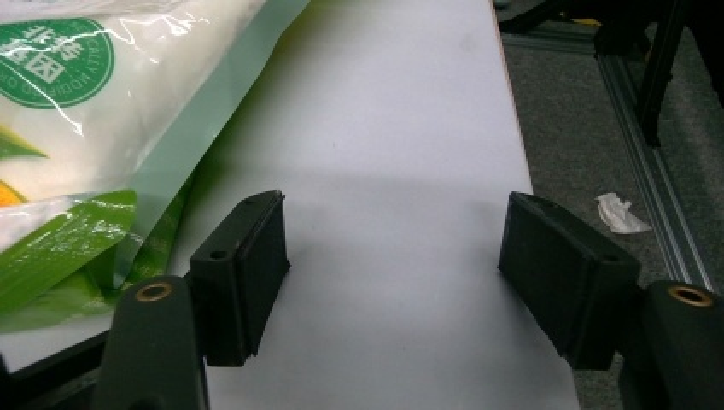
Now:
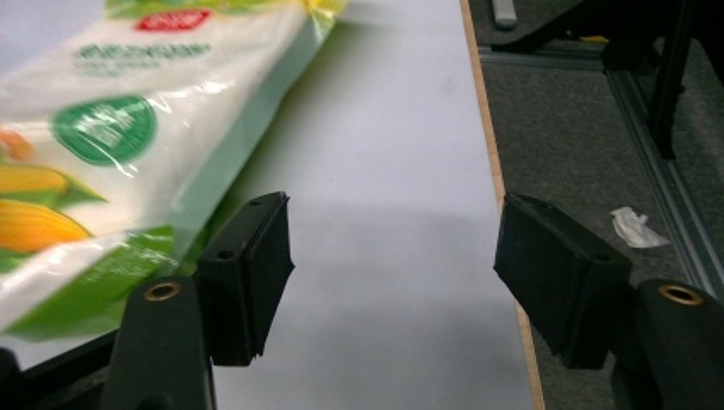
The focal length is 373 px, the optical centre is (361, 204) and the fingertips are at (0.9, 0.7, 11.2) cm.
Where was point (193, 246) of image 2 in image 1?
[164, 219]
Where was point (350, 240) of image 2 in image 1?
[357, 216]
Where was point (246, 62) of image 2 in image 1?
out of view
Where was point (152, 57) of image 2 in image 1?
out of view
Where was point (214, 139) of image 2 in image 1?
[192, 84]
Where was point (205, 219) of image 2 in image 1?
[180, 185]
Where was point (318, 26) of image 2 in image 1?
out of view
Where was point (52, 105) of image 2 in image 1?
out of view
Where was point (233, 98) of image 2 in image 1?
[217, 33]
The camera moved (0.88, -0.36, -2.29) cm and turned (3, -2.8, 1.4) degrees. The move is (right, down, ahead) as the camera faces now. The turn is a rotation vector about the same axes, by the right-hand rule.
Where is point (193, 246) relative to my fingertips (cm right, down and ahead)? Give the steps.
Match in image 1: (164, 219)
Lens distortion: small
Without the rotation = (164, 219) rotated by (-3, 2.8, -1.4) degrees = (187, 243)
Shift in x = 187 - 193 = -6 px, too small to triangulate
Depth by eye ≈ 11.8 cm
Right of the camera = (x - centre x) * depth / focal length = (193 - 361) * 11.8 / 373 = -5.3 cm
Down from the camera = (y - centre y) * depth / focal length = (246 - 204) * 11.8 / 373 = 1.3 cm
From the fingertips = (right, down, depth) - fingertips = (-5.3, 1.3, 11.8) - (0.9, 0.7, 11.2) = (-6.2, 0.6, 0.6) cm
Would the fingertips close on that exact spot? no
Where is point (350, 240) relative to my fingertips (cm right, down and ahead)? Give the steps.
Match in image 1: (357, 216)
Lens distortion: small
Without the rotation = (357, 216) rotated by (-3, 2.8, -1.4) degrees = (376, 235)
Shift in x = 376 - 350 = 26 px
Pixels from centre = 376 - 361 = 15 px
Depth = (focal length * move right - pixels from centre * move ahead) / shift = (373 * 0.88 - 15 * (-2.29)) / 26 = (328.24 - (-34.35)) / 26 = 362.59 / 26 = 13.9 cm
Right of the camera = (x - centre x) * depth / focal length = (350 - 361) * 13.9 / 373 = -0.4 cm
Down from the camera = (y - centre y) * depth / focal length = (240 - 204) * 13.9 / 373 = 1.3 cm
From the fingertips = (right, down, depth) - fingertips = (-0.4, 1.3, 13.9) - (0.9, 0.7, 11.2) = (-1.3, 0.6, 2.7) cm
Would the fingertips close on that exact spot? no
